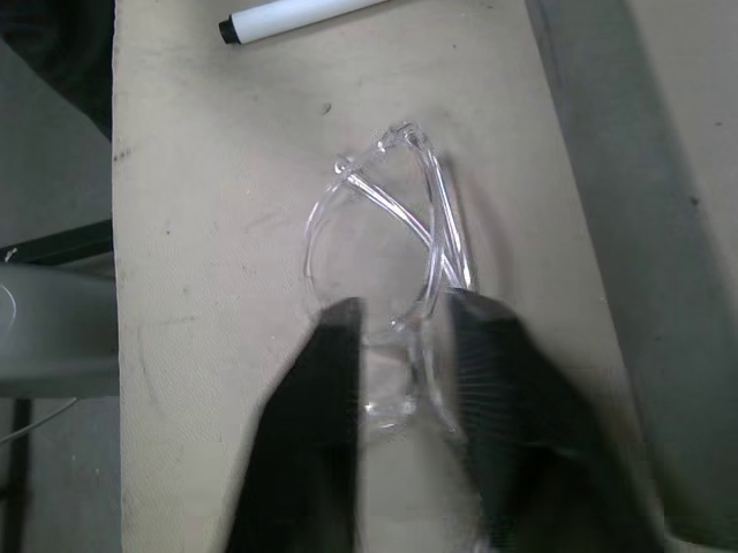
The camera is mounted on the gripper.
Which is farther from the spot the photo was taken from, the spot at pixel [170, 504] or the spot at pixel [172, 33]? The spot at pixel [172, 33].
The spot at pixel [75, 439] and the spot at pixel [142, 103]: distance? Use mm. Around 892 mm.
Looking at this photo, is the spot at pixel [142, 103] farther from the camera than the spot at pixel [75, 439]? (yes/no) No.
